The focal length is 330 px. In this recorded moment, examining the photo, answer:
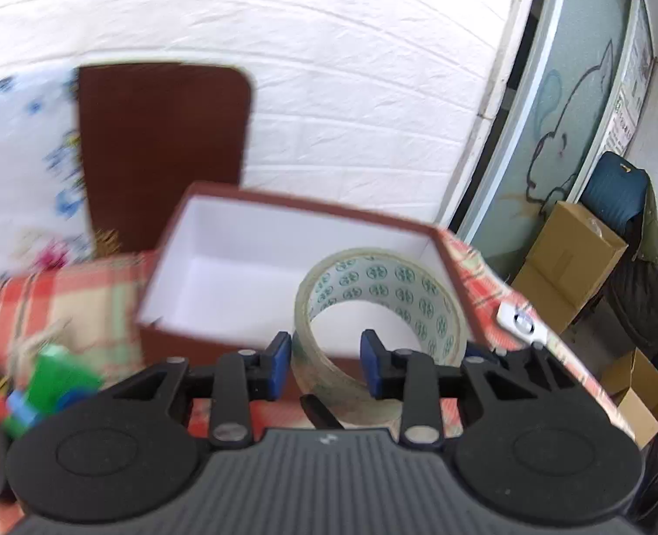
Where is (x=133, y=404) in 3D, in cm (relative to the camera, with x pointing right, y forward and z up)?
(-4.7, 6.3, -3.3)

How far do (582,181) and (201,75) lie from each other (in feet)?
5.032

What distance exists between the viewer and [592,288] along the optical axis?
92.1cm

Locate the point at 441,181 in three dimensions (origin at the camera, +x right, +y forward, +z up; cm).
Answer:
(25.2, 67.5, 19.1)

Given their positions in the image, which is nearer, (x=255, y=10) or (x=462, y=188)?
(x=255, y=10)

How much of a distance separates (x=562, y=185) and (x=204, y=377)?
147.3cm

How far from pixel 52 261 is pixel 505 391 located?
0.477 metres

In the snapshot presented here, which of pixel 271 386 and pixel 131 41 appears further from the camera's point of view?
pixel 131 41

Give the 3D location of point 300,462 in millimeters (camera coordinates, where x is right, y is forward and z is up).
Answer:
(-5, 53, -37)

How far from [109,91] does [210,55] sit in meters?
0.125

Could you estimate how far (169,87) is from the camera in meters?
0.285

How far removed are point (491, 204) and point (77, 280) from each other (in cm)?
93.1

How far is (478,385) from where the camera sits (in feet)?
0.253

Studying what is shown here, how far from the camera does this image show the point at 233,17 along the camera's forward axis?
0.282 m

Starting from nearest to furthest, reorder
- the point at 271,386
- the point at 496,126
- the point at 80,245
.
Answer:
the point at 271,386 → the point at 80,245 → the point at 496,126

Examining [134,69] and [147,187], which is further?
[147,187]

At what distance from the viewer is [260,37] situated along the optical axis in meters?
0.315

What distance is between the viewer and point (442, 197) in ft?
2.342

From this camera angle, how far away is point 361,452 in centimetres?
5.6

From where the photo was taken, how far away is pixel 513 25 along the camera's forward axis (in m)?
0.447

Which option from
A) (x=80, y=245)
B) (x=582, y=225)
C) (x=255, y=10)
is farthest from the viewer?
(x=582, y=225)

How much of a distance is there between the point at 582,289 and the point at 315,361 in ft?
4.189

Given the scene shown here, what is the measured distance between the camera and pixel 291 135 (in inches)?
16.99
